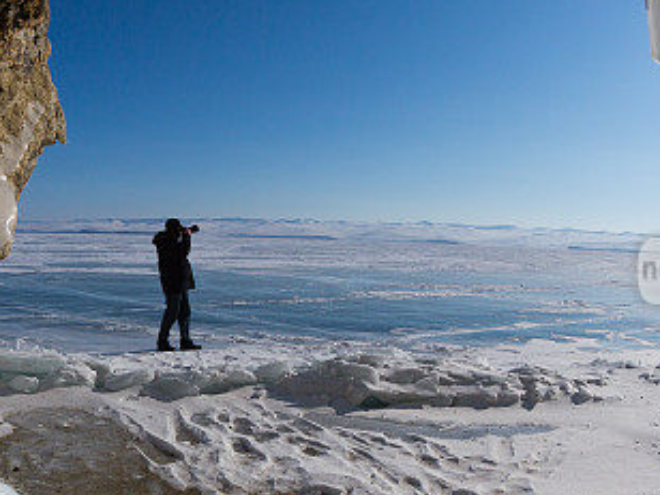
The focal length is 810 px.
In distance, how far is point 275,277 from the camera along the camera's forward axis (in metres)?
26.0

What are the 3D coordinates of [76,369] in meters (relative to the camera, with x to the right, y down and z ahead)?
(-2.52, 1.22, 7.81)

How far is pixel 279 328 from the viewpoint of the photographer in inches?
586

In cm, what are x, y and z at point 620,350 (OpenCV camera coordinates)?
(451, 165, 1328)

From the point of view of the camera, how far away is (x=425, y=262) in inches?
1445

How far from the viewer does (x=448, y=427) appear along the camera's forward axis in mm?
6972

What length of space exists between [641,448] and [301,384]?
9.71ft

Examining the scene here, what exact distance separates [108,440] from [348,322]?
10.8 m

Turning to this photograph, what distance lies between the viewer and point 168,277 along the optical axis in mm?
9892

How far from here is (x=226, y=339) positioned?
12.8m

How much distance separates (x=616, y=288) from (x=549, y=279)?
10.1 ft

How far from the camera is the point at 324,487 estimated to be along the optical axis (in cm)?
550

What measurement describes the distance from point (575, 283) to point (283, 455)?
24.4m

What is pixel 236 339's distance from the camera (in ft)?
42.7

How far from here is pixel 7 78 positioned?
3.91 meters

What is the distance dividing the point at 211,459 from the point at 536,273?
2816 centimetres

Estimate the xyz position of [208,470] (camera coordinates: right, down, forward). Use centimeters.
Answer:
(-88, 161, 574)
